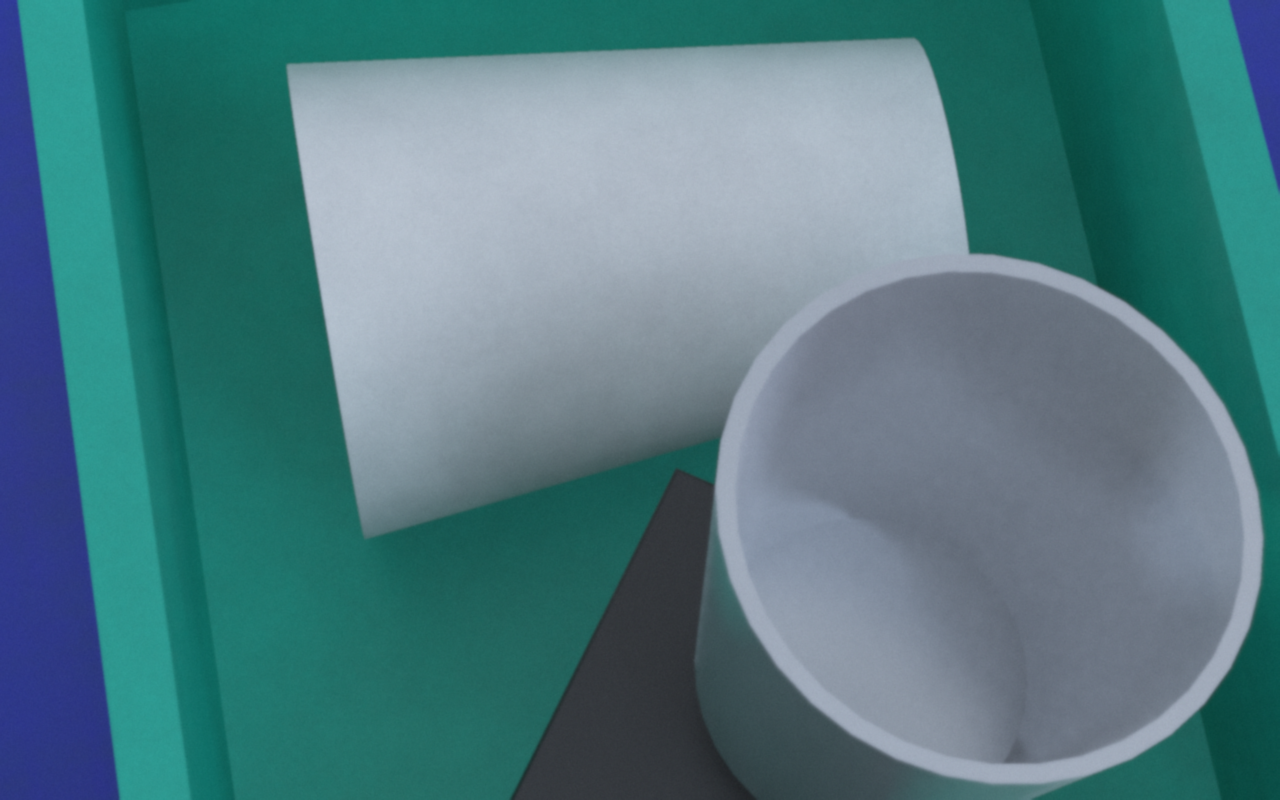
**Say the depth of the spot at (1106, 284).**
78.7 cm

**Estimate, in the real 3D scene, the distance from the cup at pixel (968, 540) to the spot at (673, 765).**
6.4 cm

**Along the viewing direction, how far away is the cup at pixel (968, 540)?**
70.5 cm

